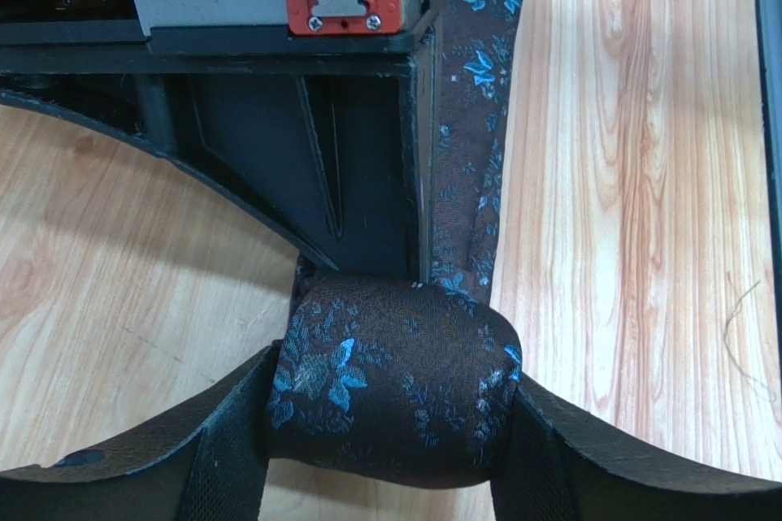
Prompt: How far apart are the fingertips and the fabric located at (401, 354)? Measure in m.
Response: Something like 0.033 m.

